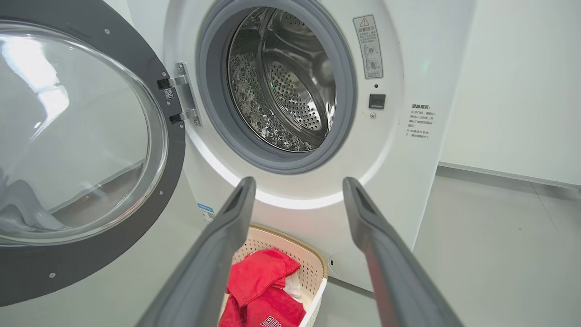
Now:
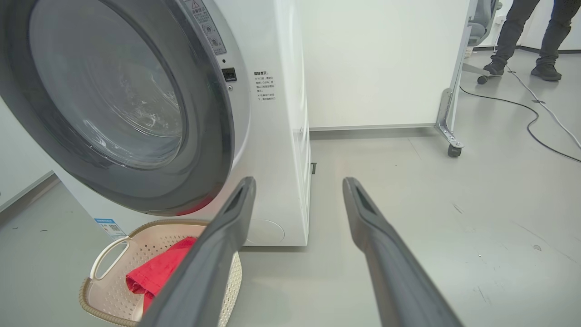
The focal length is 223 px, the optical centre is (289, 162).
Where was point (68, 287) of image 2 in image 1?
[160, 256]
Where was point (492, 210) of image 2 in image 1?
out of view
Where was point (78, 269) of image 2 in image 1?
[171, 242]
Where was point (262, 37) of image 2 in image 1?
[439, 68]
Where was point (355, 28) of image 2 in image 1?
[501, 56]
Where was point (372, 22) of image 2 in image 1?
[526, 52]
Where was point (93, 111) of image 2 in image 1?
[224, 111]
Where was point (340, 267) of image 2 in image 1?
out of view
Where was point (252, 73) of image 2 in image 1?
[410, 105]
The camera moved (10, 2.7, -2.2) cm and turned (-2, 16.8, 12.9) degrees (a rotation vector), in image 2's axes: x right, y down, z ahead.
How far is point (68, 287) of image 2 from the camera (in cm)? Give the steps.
In image 1: (160, 256)
Lens distortion: too large to triangulate
Depth: about 57.0 cm
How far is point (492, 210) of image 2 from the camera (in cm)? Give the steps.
In image 1: out of view, so can't triangulate
Depth: about 63.3 cm
